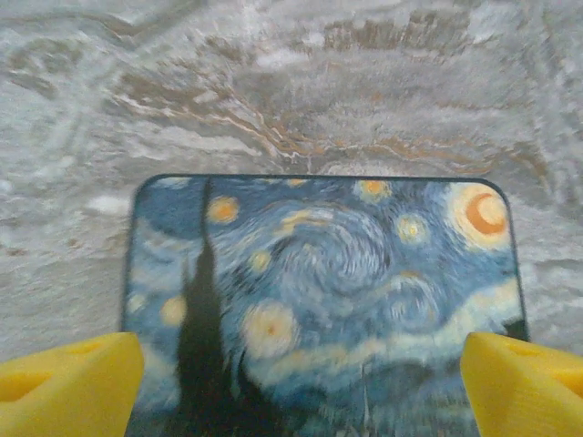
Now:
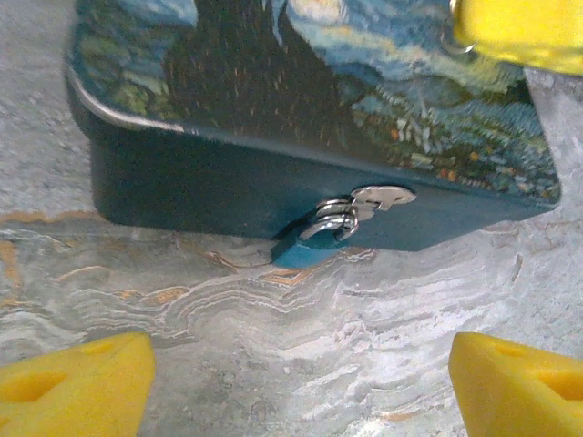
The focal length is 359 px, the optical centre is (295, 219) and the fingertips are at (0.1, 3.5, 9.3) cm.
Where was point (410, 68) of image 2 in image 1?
[359, 369]
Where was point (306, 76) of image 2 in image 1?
[256, 420]
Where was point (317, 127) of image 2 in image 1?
out of view
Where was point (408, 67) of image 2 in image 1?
[357, 369]
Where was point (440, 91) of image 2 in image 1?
[390, 382]
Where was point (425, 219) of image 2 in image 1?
out of view
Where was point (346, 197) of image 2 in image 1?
out of view
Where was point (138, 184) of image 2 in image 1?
out of view
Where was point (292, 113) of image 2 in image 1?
out of view
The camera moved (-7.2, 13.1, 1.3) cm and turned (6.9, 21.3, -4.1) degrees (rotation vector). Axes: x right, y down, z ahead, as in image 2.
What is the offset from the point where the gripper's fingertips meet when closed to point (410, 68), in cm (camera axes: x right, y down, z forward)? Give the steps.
Match in image 1: (359, 369)
Lens distortion: small
With the camera's turn undone = (359, 369) rotated by (-6.9, -21.3, 4.1) degrees = (210, 424)
Shift in y = 424 - 68 = 356 px
Pixels from centre = 424 - 219 = 205 px
Depth = (focal length * move down - pixels from centre * move ahead) / shift = (359 * 13.1 - 205 * 1.3) / 356 = (4702.9 - 266.5) / 356 = 4436.4 / 356 = 12.5 cm
Right of the camera = (x - centre x) * depth / focal length = (410 - 295) * 12.5 / 359 = 4.0 cm
Down from the camera = (y - centre y) * depth / focal length = (68 - 219) * 12.5 / 359 = -5.3 cm
From the fingertips = (right, down, depth) - fingertips = (4.0, -5.3, 12.5) - (0.1, 3.5, 9.3) = (3.9, -8.8, 3.2) cm
If I closed now, would that point be between the fingertips? no
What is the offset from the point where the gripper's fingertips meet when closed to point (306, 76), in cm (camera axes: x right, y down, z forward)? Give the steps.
Match in image 1: (256, 420)
Lens distortion: small
With the camera's turn undone = (256, 420) rotated by (-6.9, -21.3, 4.1) degrees = (77, 506)
Shift in y = 506 - 76 = 430 px
Pixels from centre = 506 - 219 = 287 px
Depth = (focal length * move down - pixels from centre * move ahead) / shift = (359 * 13.1 - 287 * 1.3) / 430 = (4702.9 - 373.1) / 430 = 4329.8 / 430 = 10.1 cm
Right of the camera = (x - centre x) * depth / focal length = (306 - 295) * 10.1 / 359 = 0.3 cm
Down from the camera = (y - centre y) * depth / focal length = (76 - 219) * 10.1 / 359 = -4.0 cm
From the fingertips = (right, down, depth) - fingertips = (0.3, -4.0, 10.1) - (0.1, 3.5, 9.3) = (0.2, -7.5, 0.8) cm
If I closed now, would that point be between the fingertips? no
